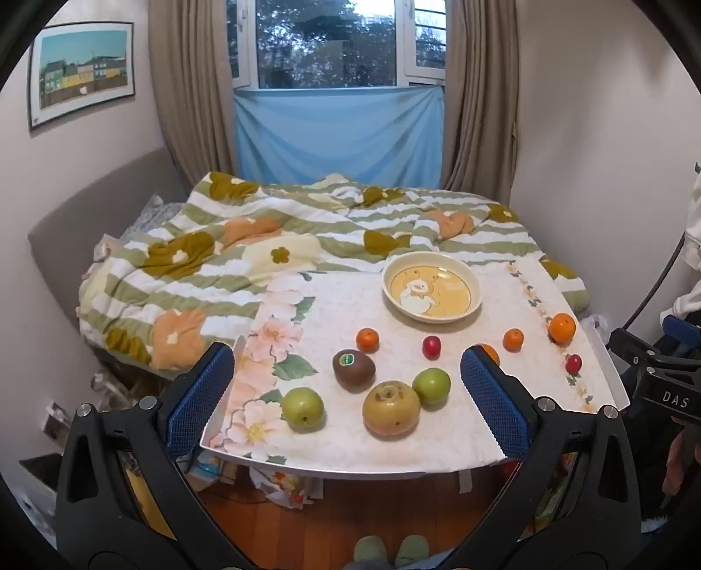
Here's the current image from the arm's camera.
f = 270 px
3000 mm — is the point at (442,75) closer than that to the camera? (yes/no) yes
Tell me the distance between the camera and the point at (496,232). roughly 1055 mm
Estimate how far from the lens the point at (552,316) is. roughly 439 mm
